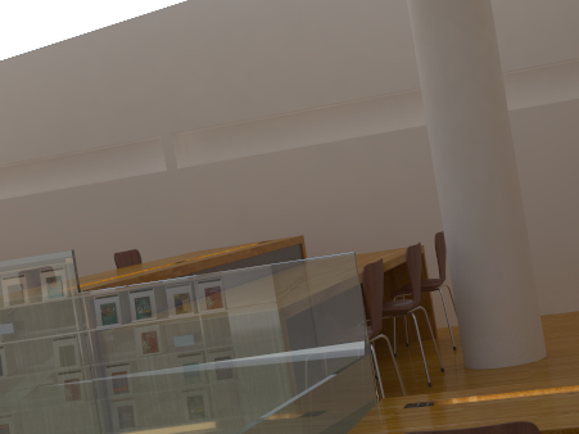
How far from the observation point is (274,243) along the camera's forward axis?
22.4ft

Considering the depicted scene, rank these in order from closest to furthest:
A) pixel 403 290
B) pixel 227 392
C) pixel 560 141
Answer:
1. pixel 227 392
2. pixel 403 290
3. pixel 560 141

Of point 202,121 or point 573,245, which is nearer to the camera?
point 573,245

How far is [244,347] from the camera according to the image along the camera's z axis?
426cm

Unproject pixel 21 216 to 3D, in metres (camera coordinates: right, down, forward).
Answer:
(-2.04, 0.00, 8.65)

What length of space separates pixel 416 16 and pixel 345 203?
2265mm

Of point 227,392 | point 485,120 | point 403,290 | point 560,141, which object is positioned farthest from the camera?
point 560,141

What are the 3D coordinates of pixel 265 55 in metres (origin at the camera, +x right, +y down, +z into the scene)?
(-0.17, -1.14, 8.04)

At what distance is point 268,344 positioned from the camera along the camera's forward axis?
4.24m

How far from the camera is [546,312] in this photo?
298 inches

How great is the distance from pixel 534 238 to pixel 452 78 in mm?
2137

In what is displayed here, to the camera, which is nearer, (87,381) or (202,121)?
(87,381)

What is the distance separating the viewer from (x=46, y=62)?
8.52 m

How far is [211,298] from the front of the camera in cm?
428

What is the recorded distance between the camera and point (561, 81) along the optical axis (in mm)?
7692

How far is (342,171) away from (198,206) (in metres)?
1.10

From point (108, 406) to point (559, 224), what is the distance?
406cm

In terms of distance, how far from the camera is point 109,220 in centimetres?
844

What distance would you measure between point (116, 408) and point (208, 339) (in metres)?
0.46

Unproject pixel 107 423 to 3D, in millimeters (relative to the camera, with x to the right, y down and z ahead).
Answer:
(-704, 795, 4389)

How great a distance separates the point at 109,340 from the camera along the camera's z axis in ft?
14.3

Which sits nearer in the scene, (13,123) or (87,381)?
(87,381)

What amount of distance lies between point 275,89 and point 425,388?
3.13 metres
